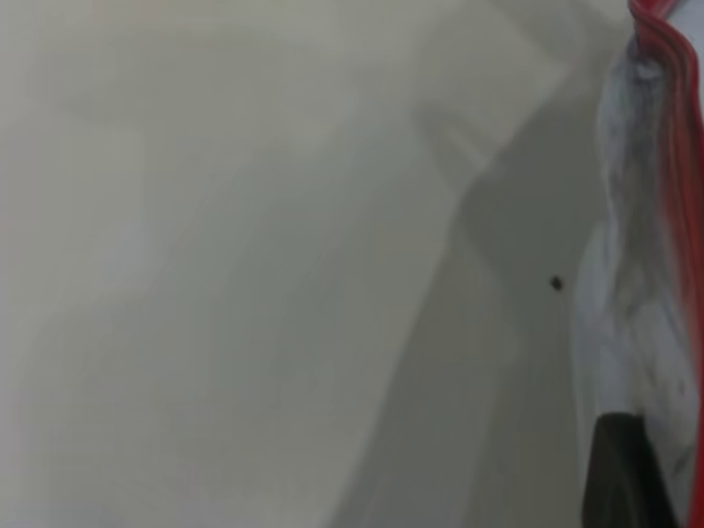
The spot at pixel (1, 156) lies at roughly 26.3 centimetres from the camera.
Relative to the camera, the spot at pixel (258, 328) sits at a depth of 25.1 centimetres.
Straight-line distance, the spot at pixel (95, 315) to the spot at pixel (442, 252): 11.3 centimetres.
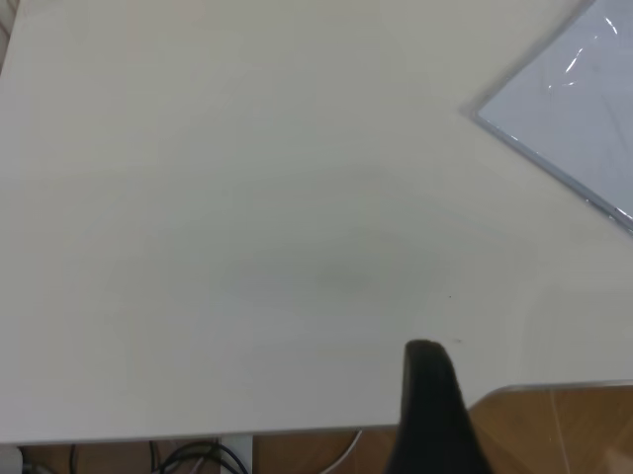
The spot at pixel (268, 449) lies at roughly 110.7 centimetres from the camera.
Relative to the camera, the spot at pixel (406, 151) sits at a depth of 54.3 centimetres.
Straight-line distance, the spot at pixel (38, 45) to the spot at pixel (519, 408): 98.0 centimetres.
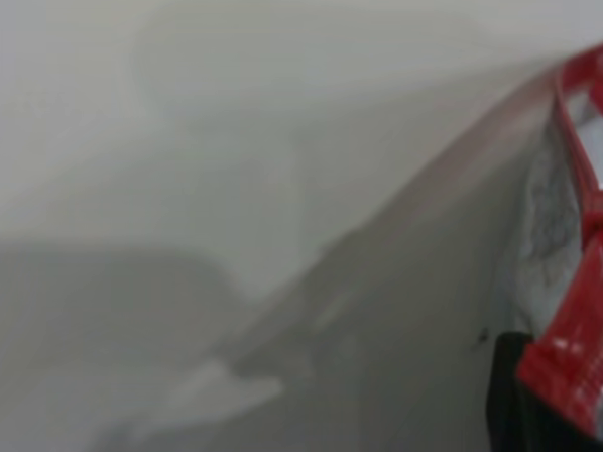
The spot at pixel (11, 265) lies at roughly 12.8 centimetres from the camera.
Relative to the camera, the spot at pixel (139, 239) sits at a depth of 14.1 centimetres.
Straight-line distance, the spot at pixel (184, 312) to the spot at pixel (102, 370): 2.2 centimetres.
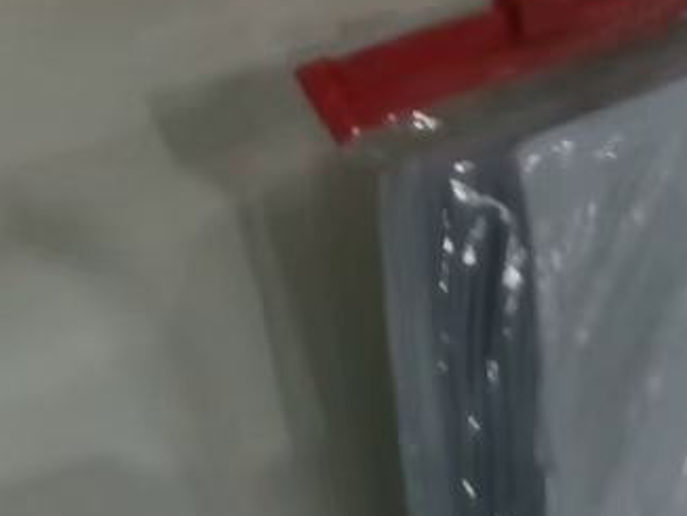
The spot at pixel (167, 346) lies at roughly 19.3 centimetres from the camera.
Relative to the camera, the spot at pixel (36, 287) sits at a depth of 18.4 centimetres.
Straight-line distance, the spot at pixel (192, 167) to the spot at pixel (298, 169): 1.8 centimetres.
